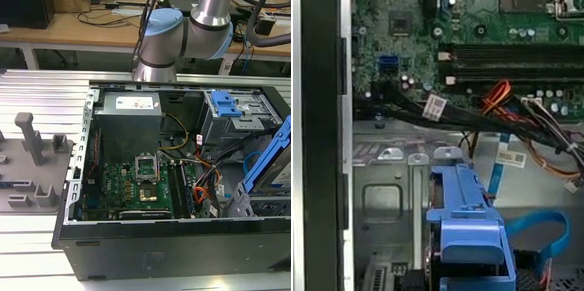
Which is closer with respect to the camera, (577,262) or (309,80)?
(309,80)

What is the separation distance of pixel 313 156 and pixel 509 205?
0.239m

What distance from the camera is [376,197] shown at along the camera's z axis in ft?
1.402

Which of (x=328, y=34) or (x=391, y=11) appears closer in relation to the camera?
(x=328, y=34)

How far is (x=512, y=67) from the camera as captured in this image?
404 millimetres

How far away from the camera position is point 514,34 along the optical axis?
41.0 centimetres

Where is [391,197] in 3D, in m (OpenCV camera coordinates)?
(-0.044, 0.048, 0.428)

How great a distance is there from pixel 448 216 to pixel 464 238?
18 mm

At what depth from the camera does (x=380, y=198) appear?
16.84 inches

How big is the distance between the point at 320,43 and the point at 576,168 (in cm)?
28.3

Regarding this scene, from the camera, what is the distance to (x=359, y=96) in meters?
0.391

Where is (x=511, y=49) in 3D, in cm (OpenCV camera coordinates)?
(6.5, -8.6, 40.6)

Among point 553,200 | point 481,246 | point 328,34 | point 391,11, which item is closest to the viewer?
point 481,246

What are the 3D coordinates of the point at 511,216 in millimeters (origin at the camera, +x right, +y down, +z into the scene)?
(69, 67, 443)

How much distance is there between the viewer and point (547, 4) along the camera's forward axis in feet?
1.341

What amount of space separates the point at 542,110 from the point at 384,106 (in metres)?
0.129

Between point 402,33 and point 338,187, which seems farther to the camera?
point 402,33

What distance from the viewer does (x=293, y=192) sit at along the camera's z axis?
425mm

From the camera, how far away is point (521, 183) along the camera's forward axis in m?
0.441

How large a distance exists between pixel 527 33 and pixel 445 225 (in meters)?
0.306

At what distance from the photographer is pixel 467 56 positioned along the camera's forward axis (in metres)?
0.401

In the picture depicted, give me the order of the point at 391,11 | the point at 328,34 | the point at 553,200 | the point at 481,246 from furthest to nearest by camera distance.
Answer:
the point at 553,200 > the point at 391,11 > the point at 328,34 > the point at 481,246

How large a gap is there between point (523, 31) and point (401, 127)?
13.8cm
